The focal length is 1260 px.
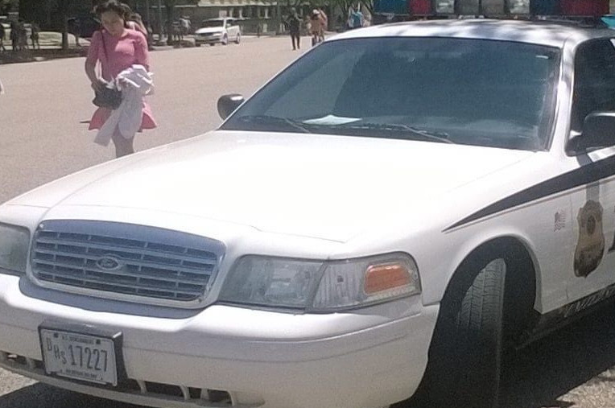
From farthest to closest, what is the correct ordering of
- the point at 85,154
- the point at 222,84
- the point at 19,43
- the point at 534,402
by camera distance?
the point at 19,43 → the point at 222,84 → the point at 85,154 → the point at 534,402

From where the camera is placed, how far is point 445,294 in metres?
4.57

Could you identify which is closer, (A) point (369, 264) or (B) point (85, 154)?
(A) point (369, 264)

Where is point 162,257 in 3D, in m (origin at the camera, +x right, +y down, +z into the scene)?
(-0.50, 0.18, 4.36)

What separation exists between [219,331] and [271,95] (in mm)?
2396

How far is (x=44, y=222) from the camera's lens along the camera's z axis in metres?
4.69

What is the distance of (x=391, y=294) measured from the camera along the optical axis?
4.33 meters

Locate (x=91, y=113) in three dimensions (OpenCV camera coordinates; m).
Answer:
(-3.81, -1.61, 22.44)

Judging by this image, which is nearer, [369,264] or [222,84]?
[369,264]

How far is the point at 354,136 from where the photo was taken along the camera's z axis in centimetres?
554

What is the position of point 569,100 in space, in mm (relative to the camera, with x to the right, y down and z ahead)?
(1179, -467, 5624)

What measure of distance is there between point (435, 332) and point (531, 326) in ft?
2.50

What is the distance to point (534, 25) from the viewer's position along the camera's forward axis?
6355 mm

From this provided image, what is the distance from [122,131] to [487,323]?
648cm

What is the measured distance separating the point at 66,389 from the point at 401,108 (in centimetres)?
200

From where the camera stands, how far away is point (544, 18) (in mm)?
7059

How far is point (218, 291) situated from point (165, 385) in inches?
15.2

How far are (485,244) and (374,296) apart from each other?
25.7 inches

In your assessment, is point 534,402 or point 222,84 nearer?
point 534,402

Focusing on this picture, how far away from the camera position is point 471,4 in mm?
7514

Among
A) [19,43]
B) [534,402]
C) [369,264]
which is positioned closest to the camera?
[369,264]

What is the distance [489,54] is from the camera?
5.92 m

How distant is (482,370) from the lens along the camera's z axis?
4.62 m
